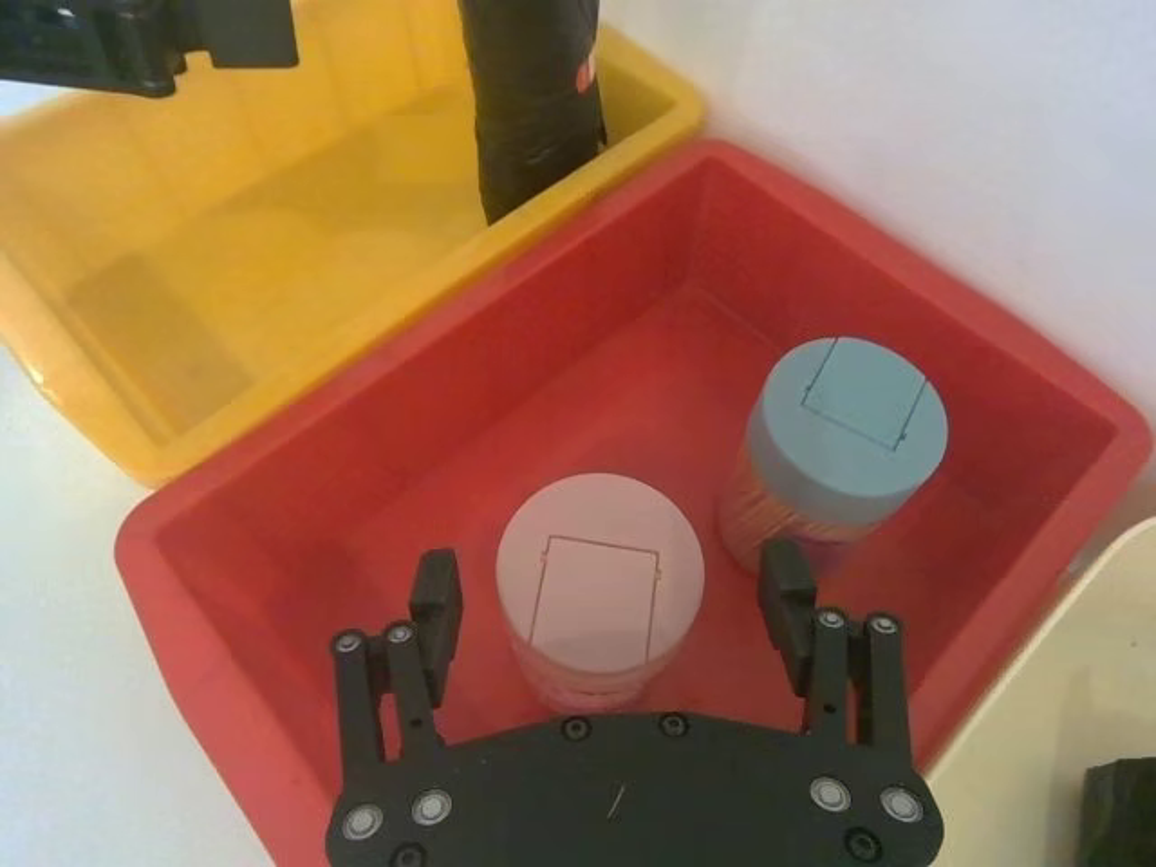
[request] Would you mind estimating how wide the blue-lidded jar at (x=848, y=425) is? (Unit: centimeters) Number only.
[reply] 4.6
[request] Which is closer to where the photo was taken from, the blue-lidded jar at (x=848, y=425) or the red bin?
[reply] blue-lidded jar
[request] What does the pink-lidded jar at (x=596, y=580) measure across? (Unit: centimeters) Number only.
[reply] 4.8
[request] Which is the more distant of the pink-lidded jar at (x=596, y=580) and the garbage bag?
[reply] garbage bag
